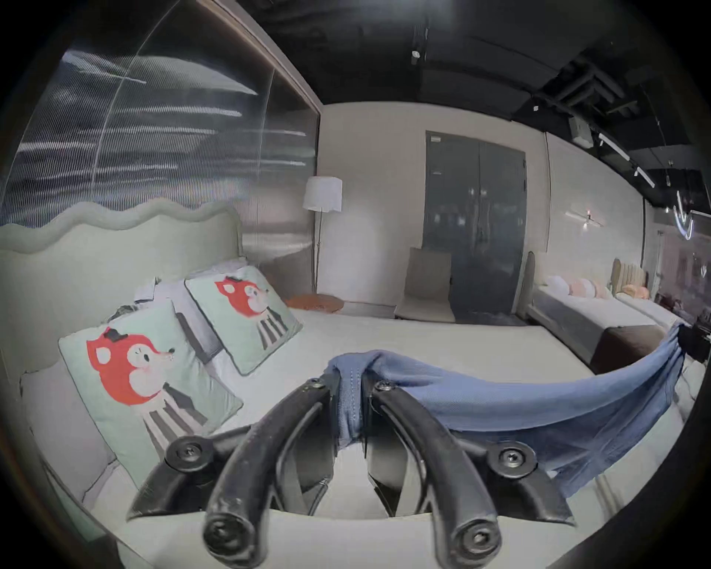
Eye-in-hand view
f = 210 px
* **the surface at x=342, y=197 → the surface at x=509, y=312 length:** 2.8 m
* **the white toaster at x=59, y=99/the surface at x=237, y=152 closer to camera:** not visible
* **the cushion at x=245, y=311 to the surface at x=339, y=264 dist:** 2.0 m
